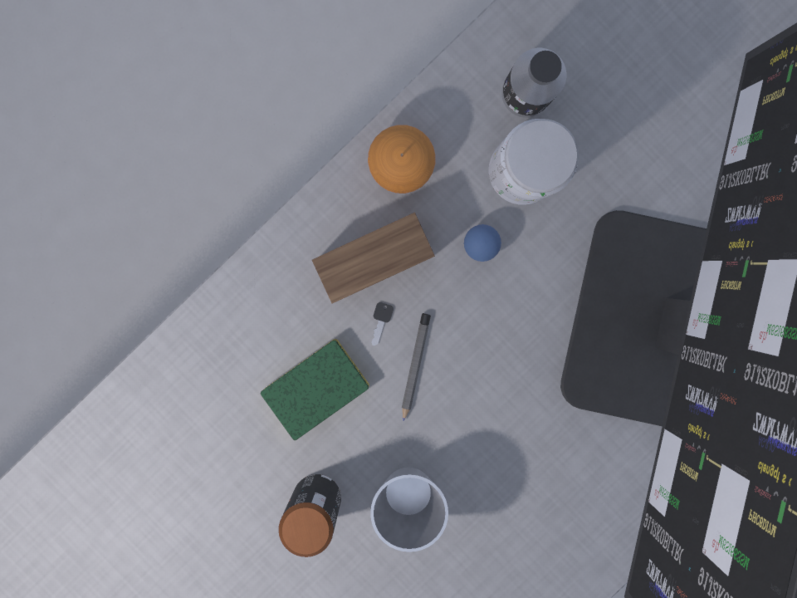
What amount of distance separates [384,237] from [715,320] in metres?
0.34

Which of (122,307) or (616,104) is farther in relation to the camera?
(122,307)

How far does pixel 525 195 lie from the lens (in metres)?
0.92

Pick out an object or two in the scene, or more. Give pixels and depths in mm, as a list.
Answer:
- monitor (724, 359): 787 mm
- sponge (315, 389): 1016 mm

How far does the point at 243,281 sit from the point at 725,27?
0.59 meters

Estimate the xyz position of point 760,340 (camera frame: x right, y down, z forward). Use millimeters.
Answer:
(275, 31, 722)

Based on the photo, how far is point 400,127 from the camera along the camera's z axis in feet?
3.22

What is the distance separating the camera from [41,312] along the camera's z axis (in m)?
1.80

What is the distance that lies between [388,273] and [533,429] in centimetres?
24.2

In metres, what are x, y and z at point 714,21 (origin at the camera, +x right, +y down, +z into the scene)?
(0.342, -0.301, 1.027)

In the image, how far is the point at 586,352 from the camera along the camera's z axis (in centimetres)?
102.9

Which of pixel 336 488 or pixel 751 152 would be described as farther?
pixel 336 488

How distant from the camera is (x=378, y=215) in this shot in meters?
1.03

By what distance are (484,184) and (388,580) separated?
0.45 metres

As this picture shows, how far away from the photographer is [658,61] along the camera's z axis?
102.8cm

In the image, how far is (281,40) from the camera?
5.844ft

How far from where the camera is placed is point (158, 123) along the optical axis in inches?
70.33

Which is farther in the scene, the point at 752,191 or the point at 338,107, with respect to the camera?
the point at 338,107
